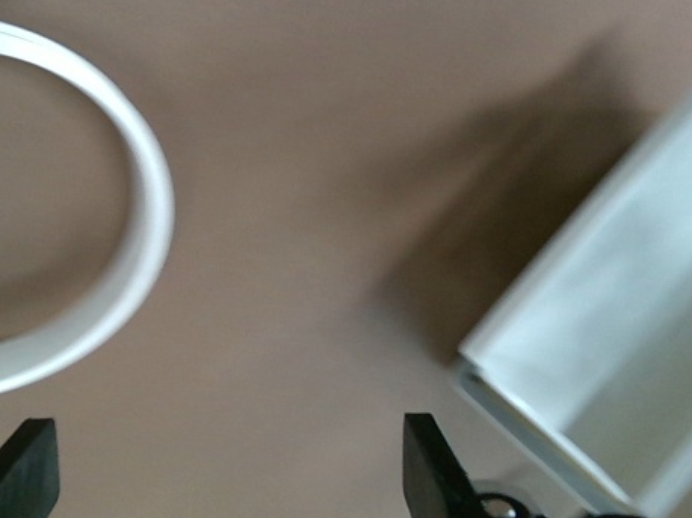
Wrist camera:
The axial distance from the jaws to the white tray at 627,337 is 0.265 m.
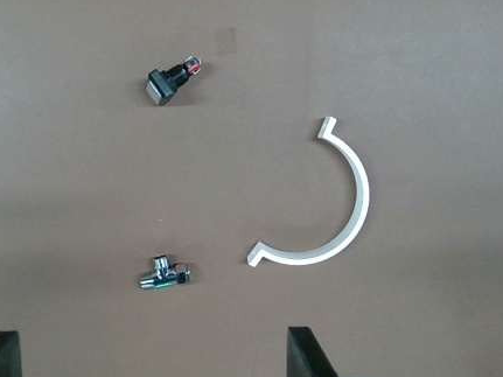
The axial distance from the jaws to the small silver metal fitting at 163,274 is 0.367 m.
